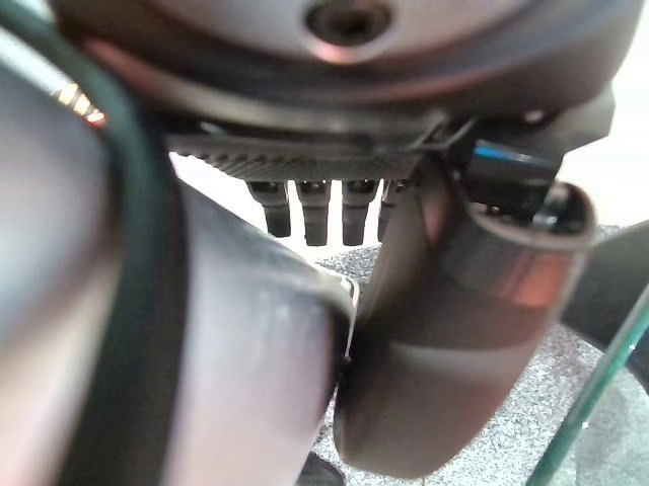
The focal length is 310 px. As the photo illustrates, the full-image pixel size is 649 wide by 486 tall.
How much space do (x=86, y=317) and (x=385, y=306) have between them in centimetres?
5.7

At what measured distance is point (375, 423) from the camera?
9.2 cm

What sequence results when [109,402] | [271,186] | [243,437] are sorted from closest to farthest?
[109,402] < [243,437] < [271,186]

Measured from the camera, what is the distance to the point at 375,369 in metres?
0.083

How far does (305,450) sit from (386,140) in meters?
0.091

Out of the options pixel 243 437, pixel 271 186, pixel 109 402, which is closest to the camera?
pixel 109 402

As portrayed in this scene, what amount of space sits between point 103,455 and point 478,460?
0.611 m

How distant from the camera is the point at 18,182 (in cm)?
4.4

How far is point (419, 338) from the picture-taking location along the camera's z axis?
7.0 centimetres

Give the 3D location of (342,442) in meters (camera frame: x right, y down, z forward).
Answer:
(0.001, 0.065, 0.107)

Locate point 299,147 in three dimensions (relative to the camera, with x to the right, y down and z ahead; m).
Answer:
(-0.008, -0.023, 0.064)

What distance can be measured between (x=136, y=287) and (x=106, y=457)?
0.025 meters

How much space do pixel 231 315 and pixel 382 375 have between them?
43mm

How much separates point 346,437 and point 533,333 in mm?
72

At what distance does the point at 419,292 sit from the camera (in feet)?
0.214

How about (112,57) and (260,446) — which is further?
(260,446)

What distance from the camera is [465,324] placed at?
6.3 cm

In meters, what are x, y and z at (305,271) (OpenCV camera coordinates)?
(-0.010, 0.004, 0.091)

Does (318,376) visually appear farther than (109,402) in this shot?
Yes

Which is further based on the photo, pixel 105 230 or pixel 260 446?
pixel 260 446

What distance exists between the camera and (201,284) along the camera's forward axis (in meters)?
0.059

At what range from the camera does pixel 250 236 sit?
0.076 meters

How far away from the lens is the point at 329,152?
0.065 metres
